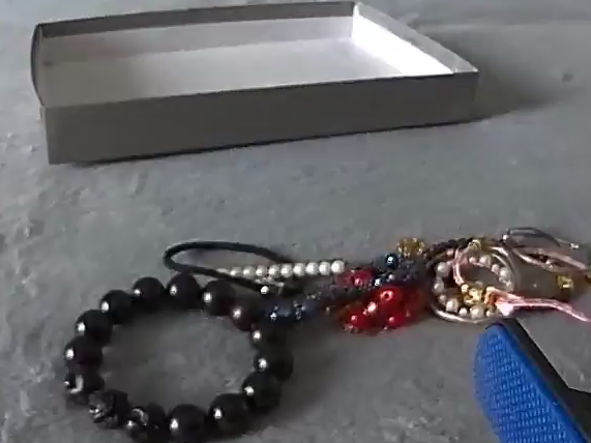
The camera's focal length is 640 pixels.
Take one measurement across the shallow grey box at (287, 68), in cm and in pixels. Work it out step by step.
True size: about 31.1 cm
Endpoints: (37, 96), (448, 50)
Size in the image = sqrt((448 - 37)^2 + (96 - 50)^2) = 414 px
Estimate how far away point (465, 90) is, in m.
0.413
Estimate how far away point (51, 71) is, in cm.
49.7
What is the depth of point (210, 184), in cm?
34.6
